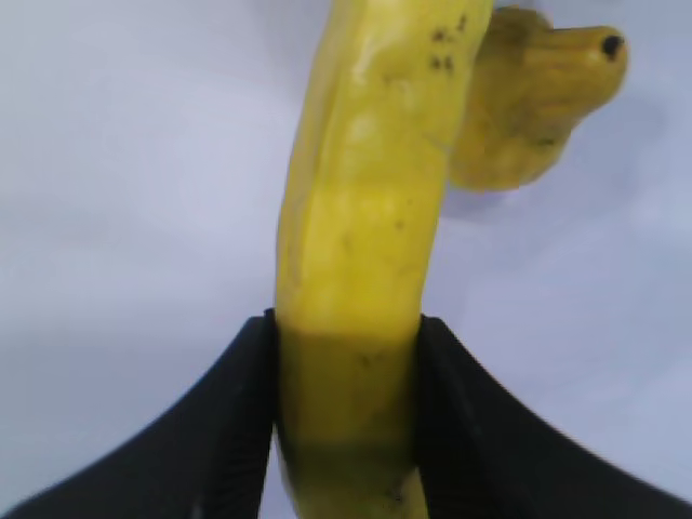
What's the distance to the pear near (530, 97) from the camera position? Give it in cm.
From the viewpoint of this photo, the pear near (530, 97) is 18.4 cm away.

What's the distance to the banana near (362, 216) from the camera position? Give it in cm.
From the viewpoint of this photo, the banana near (362, 216) is 9.4 cm away.

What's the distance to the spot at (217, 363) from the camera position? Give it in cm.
From the viewpoint of this photo, the spot at (217, 363) is 9.4 cm away.

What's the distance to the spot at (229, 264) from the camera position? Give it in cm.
From the viewpoint of this photo, the spot at (229, 264) is 24.9 cm away.

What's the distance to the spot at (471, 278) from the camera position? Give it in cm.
From the viewpoint of this photo, the spot at (471, 278) is 29.6 cm away.

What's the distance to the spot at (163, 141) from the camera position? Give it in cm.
From the viewpoint of this photo, the spot at (163, 141) is 22.6 cm away.

